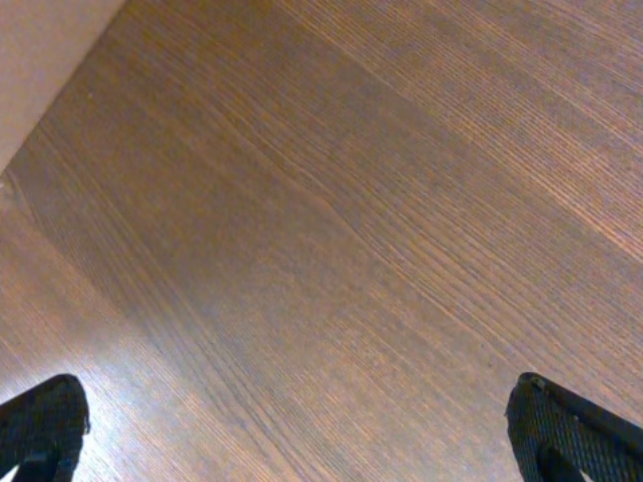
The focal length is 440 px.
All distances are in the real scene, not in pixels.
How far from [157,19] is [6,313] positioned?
0.299 metres

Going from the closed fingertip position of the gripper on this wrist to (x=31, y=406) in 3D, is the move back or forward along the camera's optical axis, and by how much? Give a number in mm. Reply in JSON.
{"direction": "back", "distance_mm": 20}

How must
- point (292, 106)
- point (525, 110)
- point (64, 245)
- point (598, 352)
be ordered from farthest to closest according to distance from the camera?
point (64, 245)
point (292, 106)
point (525, 110)
point (598, 352)

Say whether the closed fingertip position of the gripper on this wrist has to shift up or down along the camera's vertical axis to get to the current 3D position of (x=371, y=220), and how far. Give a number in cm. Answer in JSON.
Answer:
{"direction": "up", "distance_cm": 4.9}

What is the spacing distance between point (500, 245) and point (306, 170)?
15.2 centimetres

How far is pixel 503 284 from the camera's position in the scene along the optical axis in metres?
0.306

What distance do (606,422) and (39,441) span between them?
9.8 centimetres

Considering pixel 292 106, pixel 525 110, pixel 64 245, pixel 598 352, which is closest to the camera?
pixel 598 352

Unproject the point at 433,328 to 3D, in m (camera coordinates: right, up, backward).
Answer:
(0.079, -0.062, -0.312)

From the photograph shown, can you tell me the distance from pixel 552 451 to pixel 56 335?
0.401 meters

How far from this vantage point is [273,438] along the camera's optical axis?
0.327 m

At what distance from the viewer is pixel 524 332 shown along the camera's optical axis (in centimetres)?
30.0

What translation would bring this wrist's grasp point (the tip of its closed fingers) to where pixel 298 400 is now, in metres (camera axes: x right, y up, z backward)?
(-0.013, -0.086, -0.230)

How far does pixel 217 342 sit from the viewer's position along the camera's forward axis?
0.341 meters

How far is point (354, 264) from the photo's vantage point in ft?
1.069

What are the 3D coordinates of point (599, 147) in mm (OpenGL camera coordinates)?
(189, 63, -302)

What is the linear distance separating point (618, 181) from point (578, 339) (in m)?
0.109

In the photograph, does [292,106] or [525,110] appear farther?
[292,106]

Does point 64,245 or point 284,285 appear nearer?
point 284,285

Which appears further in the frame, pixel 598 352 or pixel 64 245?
pixel 64 245

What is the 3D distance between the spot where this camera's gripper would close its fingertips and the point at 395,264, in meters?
0.233

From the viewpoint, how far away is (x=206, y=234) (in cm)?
35.0

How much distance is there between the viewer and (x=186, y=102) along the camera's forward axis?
364 mm

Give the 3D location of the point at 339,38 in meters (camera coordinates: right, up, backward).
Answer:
(0.014, 0.160, -0.343)

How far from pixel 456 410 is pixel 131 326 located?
0.261m

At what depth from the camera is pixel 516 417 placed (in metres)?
0.095

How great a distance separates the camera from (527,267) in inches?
11.96
